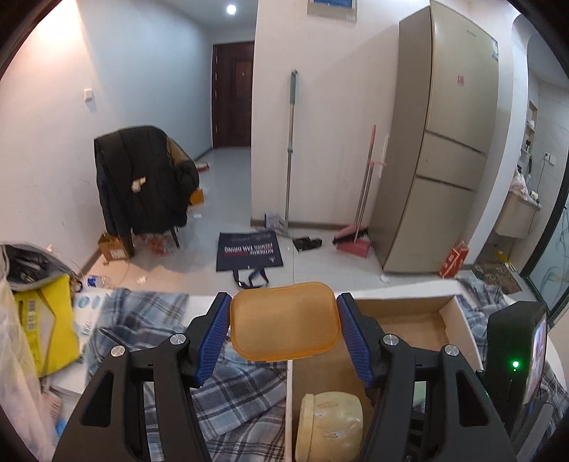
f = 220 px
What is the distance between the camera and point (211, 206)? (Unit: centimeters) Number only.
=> 197.9
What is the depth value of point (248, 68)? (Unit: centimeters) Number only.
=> 290.8
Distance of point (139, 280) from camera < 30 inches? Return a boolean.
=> False
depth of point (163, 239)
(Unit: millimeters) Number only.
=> 1410
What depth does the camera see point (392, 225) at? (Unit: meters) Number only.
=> 1.256
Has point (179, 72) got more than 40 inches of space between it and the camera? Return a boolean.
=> True
